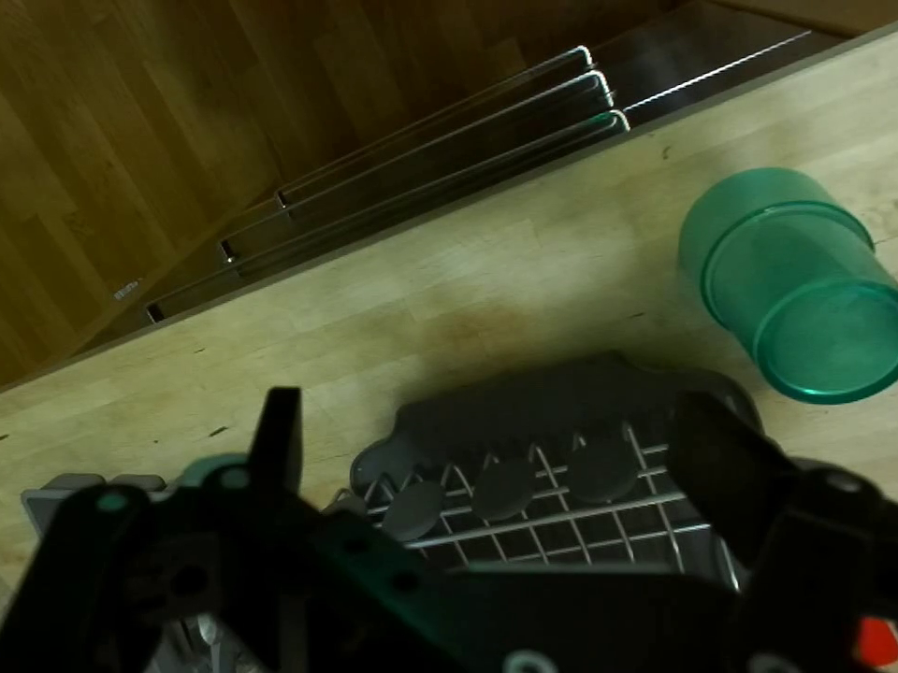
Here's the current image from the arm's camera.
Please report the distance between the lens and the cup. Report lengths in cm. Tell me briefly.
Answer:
The camera is 31.9 cm from the cup.
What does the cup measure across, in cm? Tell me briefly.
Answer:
I'd say 8.6 cm.
